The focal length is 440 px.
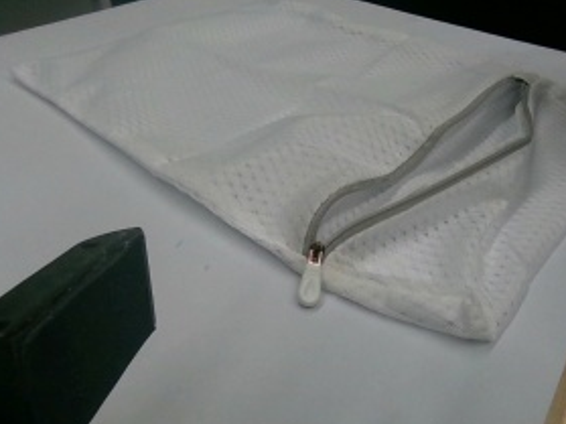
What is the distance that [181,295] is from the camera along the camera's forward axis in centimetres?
20.0

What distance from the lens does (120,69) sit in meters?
0.365

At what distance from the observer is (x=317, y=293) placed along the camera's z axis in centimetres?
19.4

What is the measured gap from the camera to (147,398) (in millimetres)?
165

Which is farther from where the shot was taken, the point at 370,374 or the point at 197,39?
the point at 197,39

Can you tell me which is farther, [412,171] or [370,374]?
[412,171]

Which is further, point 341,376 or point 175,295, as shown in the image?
point 175,295

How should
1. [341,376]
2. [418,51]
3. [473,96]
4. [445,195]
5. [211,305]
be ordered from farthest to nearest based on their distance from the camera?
1. [418,51]
2. [473,96]
3. [445,195]
4. [211,305]
5. [341,376]

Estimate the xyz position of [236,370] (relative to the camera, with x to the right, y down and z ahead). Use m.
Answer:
(-0.018, 0.062, 0.172)

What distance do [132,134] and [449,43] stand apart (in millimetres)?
310

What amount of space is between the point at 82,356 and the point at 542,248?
0.216 meters

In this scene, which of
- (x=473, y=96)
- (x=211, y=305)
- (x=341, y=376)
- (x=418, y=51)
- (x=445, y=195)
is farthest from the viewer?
(x=418, y=51)

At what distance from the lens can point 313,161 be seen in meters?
0.261

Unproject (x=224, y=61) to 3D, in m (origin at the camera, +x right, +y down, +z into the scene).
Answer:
(-0.048, -0.125, 0.377)

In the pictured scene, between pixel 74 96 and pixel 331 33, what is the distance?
0.775 feet

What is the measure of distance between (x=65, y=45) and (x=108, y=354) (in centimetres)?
40.7

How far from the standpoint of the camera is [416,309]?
0.184 m

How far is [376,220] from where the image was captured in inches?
8.98

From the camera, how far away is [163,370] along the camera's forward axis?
173 millimetres

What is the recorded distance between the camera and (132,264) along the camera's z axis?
0.289ft

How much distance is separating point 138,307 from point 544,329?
6.81 inches

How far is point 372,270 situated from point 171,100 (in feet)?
0.670

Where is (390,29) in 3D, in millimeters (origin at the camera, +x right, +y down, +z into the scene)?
(109, -184, 439)
